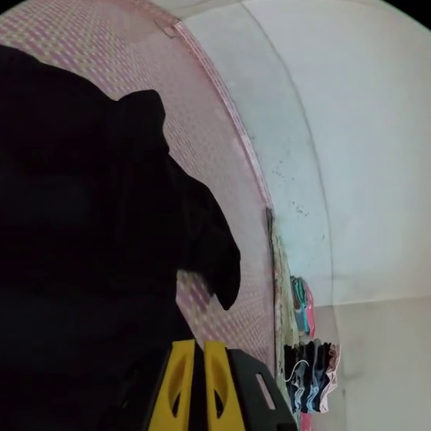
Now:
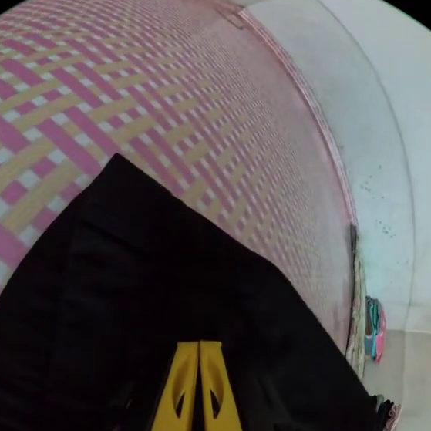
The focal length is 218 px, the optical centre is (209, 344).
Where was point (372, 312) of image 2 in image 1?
[297, 289]
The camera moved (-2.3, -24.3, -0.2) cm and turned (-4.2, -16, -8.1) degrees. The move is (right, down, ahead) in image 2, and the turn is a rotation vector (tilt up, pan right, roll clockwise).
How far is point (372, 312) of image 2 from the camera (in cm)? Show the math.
Same point in image 1: (297, 289)
Lens distortion: too large to triangulate
Depth by eye ≈ 186.4 cm
